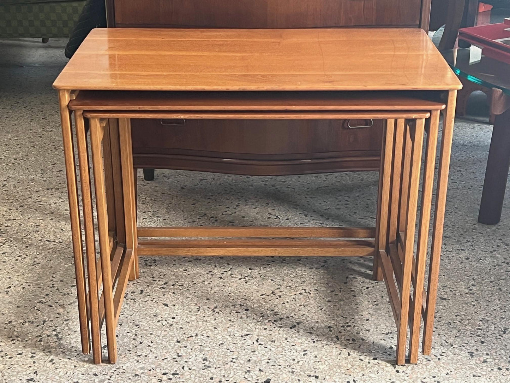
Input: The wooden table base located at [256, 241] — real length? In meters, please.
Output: That's around 0.63 metres.
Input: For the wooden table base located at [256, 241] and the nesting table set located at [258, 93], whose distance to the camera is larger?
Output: That's the wooden table base.
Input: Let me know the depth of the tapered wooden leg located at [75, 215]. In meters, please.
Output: Somewhere near 1.43 metres.
